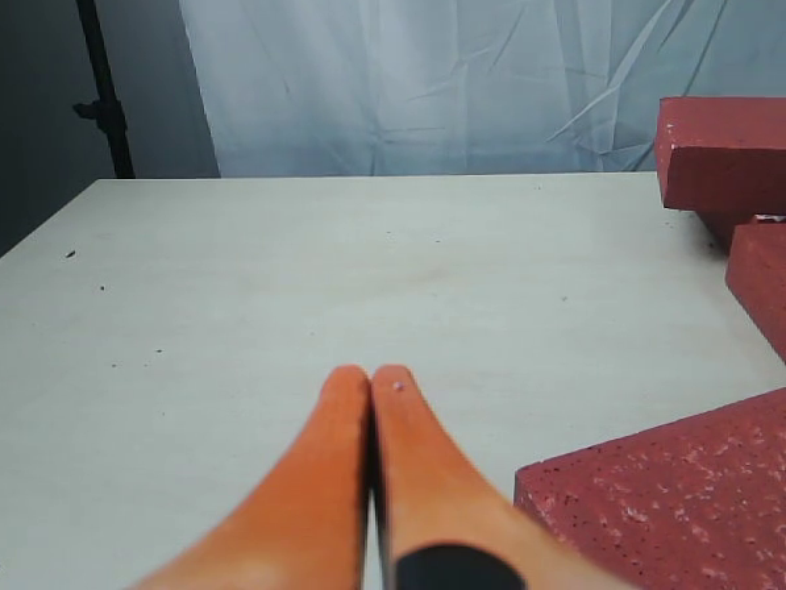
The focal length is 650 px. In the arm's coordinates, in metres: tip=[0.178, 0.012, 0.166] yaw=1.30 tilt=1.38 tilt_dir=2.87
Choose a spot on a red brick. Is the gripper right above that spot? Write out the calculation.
Red brick: pixel (720, 148)
Spot straight below the gripper: below the image
Offset right in the image ≈ 0.244 m
Offset up in the image ≈ 0.335 m
Image right, in the arm's axes = (cos(yaw), sin(yaw)) = (cos(1.30), sin(1.30)) = (0.267, 0.964)
Image up, in the arm's axes = (-sin(yaw), cos(yaw)) = (-0.964, 0.267)
Move = offset right · image right + offset up · image up = 0.244 · (0.267, 0.964) + 0.335 · (-0.964, 0.267) = (-0.258, 0.325) m
New position = tip + move = (0.178, 0.012) + (-0.258, 0.325) = (-0.080, 0.337) m
Distance to move = √((-0.258)² + 0.325²) = 0.415 m
Lined up (within 0.02 m)? 0.415 ≥ 0.02, so no
